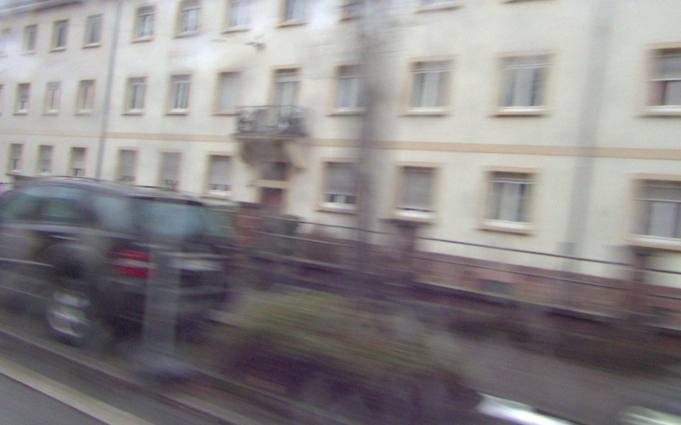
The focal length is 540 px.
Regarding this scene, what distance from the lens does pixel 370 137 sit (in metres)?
5.08

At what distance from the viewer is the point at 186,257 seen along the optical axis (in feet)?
19.8

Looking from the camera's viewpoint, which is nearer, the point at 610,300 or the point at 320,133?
the point at 610,300

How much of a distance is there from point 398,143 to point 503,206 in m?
3.57

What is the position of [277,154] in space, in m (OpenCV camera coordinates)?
(-2.16, -1.93, 18.59)

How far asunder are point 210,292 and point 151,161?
17376 mm

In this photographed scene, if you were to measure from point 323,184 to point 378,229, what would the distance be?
40.7ft

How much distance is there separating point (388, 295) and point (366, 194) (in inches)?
171

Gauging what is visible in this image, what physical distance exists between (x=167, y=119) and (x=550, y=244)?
50.7 ft

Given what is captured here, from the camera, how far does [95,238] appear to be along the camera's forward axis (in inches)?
225

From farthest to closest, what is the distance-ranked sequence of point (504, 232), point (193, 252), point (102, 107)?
point (102, 107) → point (504, 232) → point (193, 252)

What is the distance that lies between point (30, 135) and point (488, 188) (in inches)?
928

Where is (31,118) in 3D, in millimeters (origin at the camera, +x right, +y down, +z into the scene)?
(-15409, -4493, 27373)

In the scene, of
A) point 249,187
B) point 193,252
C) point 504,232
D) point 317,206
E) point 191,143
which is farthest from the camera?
point 191,143

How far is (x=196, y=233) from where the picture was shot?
6324 millimetres

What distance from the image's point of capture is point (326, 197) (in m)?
17.5

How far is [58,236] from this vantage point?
19.5 feet

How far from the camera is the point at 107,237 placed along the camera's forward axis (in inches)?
224

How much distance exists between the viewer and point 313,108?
706 inches

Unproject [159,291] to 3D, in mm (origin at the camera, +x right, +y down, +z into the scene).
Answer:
(-1948, 819, 5817)

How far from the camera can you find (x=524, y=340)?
7806 mm

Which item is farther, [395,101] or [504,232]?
[504,232]

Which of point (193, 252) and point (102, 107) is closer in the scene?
point (193, 252)
